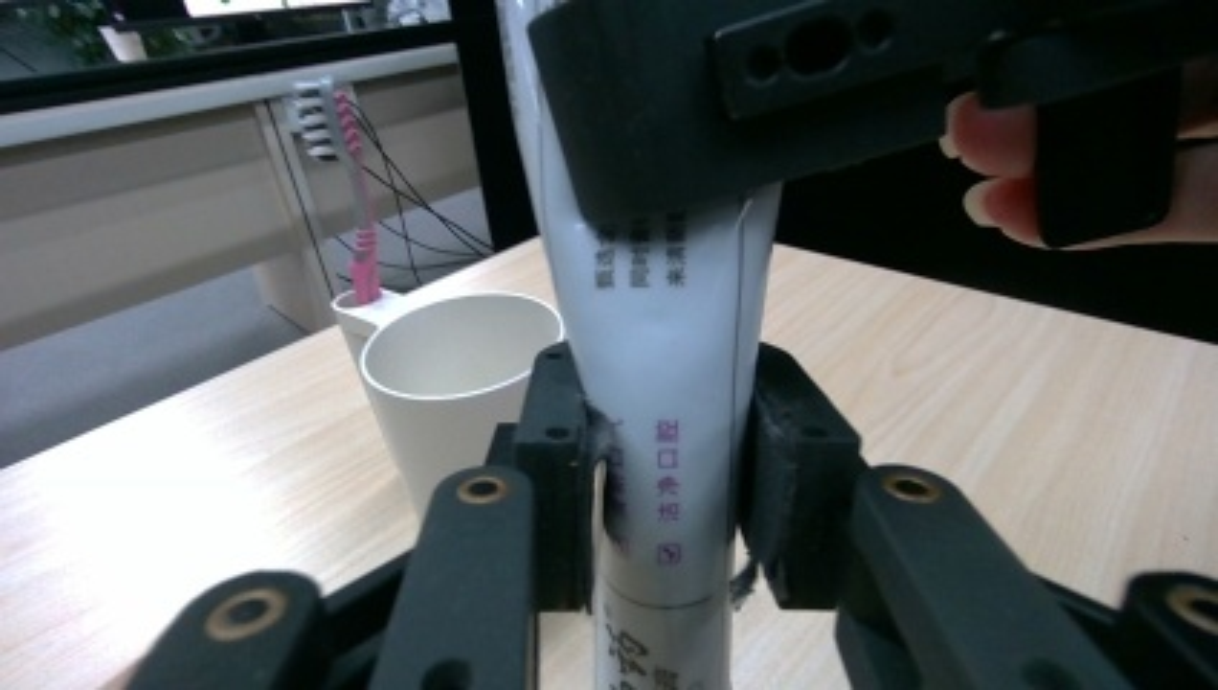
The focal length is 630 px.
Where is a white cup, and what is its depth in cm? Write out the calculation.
Position in the image: (446, 357)
Endpoints: (383, 436), (535, 300)
Size in pixels = sqrt((535 - 383)^2 + (436 - 300)^2) = 204 px
Actual size ≈ 8.0 cm
Distance = focal length * actual size / size in pixels = 630 * 8.0 / 204 = 24.7 cm
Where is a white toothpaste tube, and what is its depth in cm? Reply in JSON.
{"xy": [656, 277], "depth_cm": 7.3}
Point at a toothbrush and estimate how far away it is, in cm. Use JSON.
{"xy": [331, 136], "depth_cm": 23.0}
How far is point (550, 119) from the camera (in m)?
0.067
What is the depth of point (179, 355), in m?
1.721
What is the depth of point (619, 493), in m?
0.087
